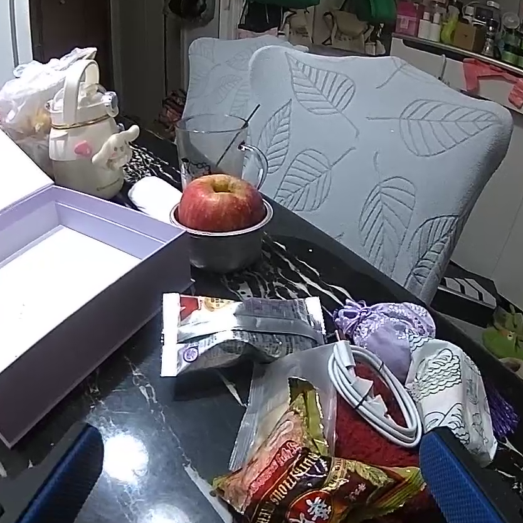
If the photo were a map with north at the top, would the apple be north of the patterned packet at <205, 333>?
Yes.

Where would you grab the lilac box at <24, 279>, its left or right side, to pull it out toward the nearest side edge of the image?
Left.

